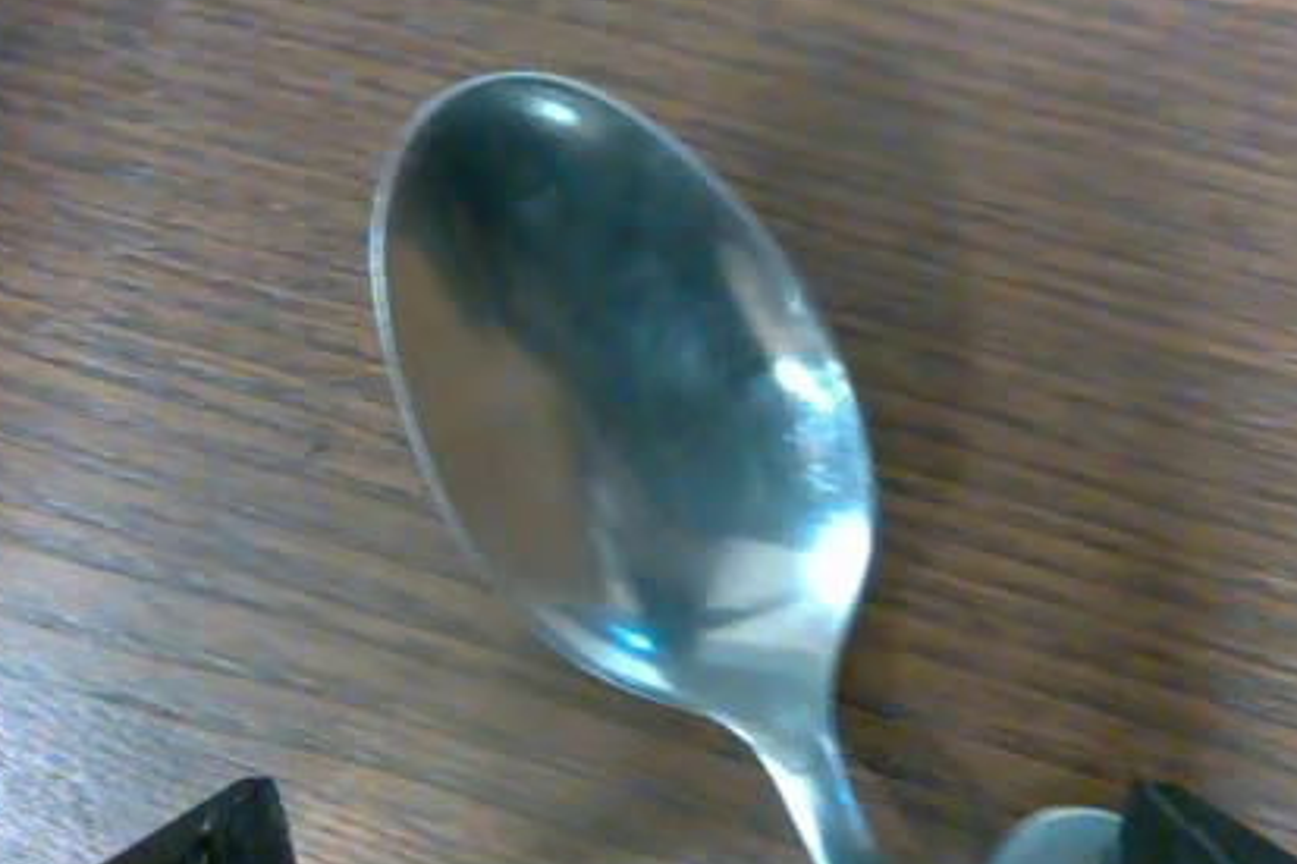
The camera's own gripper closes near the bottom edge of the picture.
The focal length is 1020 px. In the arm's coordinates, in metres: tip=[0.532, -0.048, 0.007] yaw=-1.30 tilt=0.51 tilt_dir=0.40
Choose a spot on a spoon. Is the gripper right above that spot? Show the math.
Spoon: at (613, 359)
Where the gripper would land: (704, 801)
Gap right in the picture ≈ -0.008 m
Gap up in the picture ≈ 0.045 m
Picture right, in the arm's axes = (cos(yaw), sin(yaw)) = (cos(-1.30), sin(-1.30)) = (0.267, -0.964)
Picture up, in the arm's axes = (-sin(yaw), cos(yaw)) = (0.964, 0.267)
Move = gap right × picture right + gap up × picture up = -0.008 × (0.267, -0.964) + 0.045 × (0.964, 0.267) = (0.041, 0.020) m
New position = tip + move = (0.532, -0.048) + (0.041, 0.020) = (0.573, -0.028) m
Length of the move = √(0.041² + 0.020²) = 0.046 m
Lined up (within 0.02 m)? 0.046 ≥ 0.02, so no
